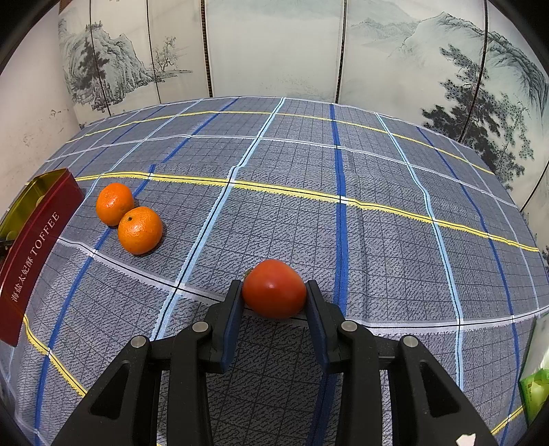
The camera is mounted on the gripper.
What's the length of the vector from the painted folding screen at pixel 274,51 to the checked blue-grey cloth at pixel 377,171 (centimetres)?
65.6 cm
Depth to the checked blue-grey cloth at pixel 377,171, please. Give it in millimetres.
216 mm
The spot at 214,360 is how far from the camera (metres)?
0.063 m
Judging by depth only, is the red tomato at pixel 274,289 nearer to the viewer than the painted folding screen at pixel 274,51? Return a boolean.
true
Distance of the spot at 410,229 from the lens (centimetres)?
16.0 cm
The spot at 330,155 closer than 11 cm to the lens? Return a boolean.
false
